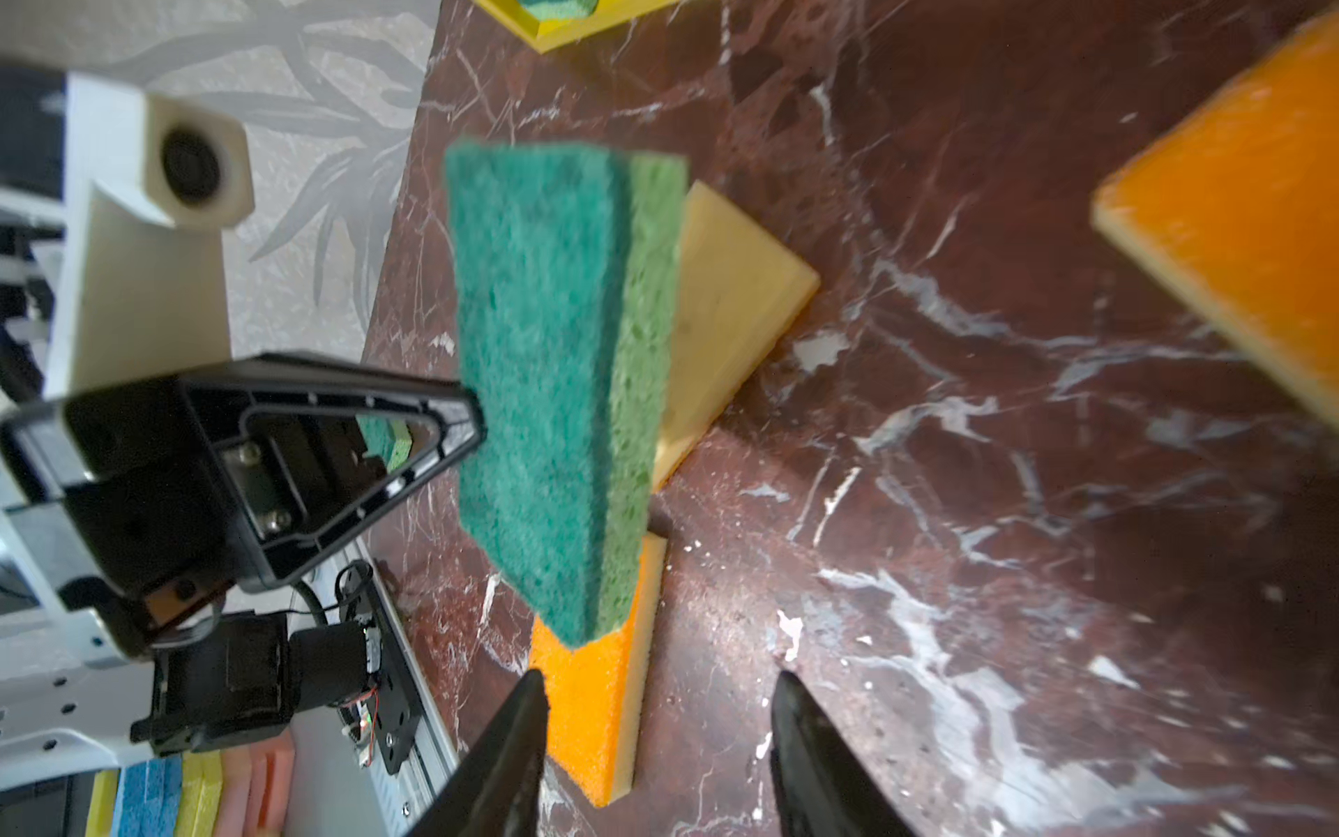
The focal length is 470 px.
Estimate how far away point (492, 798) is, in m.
0.064
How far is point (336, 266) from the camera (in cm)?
58.2
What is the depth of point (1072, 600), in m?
0.128
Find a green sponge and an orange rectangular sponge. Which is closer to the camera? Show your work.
Green sponge: pixel (565, 216), depth ≈ 10.3 cm
Orange rectangular sponge: pixel (597, 675), depth ≈ 22.3 cm
Depths: 10.3 < 22.3
Answer: green sponge
